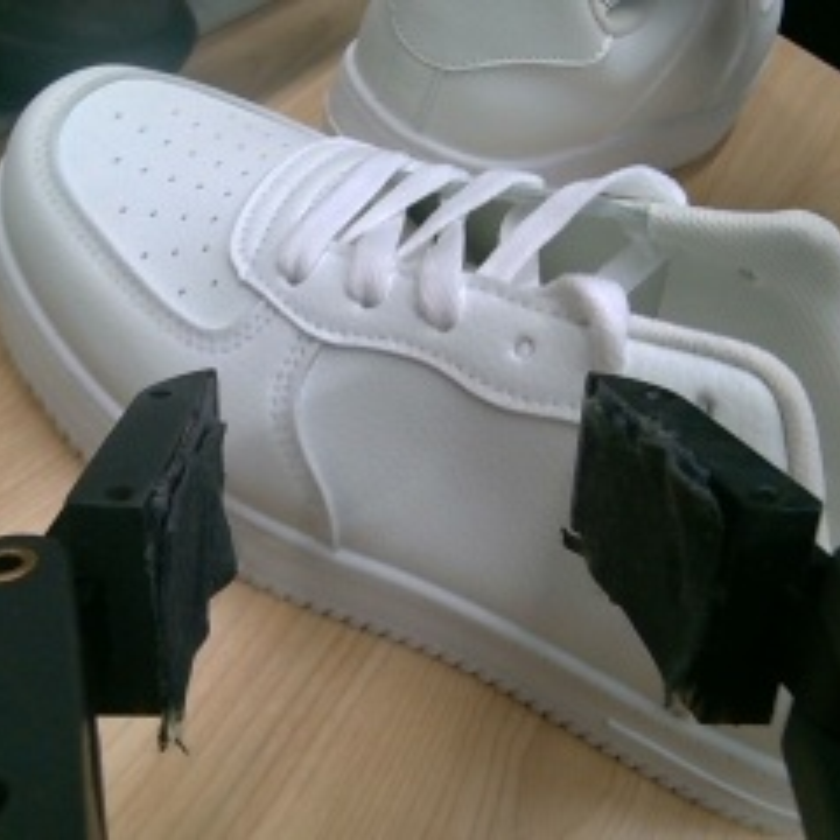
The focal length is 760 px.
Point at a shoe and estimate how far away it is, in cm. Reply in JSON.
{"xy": [393, 292], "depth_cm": 14.9}
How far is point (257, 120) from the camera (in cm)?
19.4
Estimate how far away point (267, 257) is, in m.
0.16
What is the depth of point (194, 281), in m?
0.16
